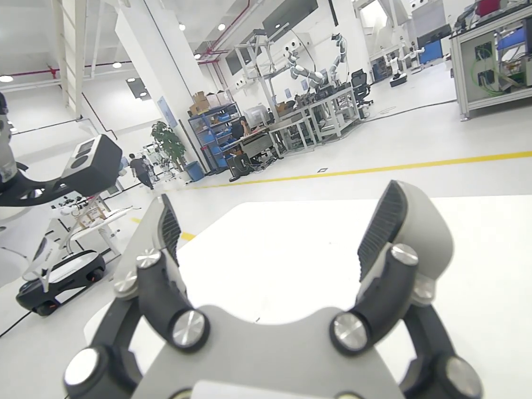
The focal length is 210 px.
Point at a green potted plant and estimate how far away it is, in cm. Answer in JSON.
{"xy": [168, 139], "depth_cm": 584.2}
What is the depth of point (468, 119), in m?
2.478
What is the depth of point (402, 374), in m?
0.212
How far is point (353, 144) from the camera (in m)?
3.362
